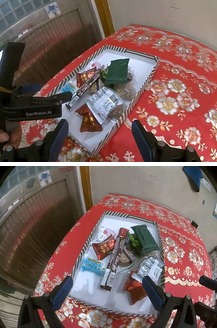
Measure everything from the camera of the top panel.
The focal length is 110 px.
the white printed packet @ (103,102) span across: 0.06 meters.
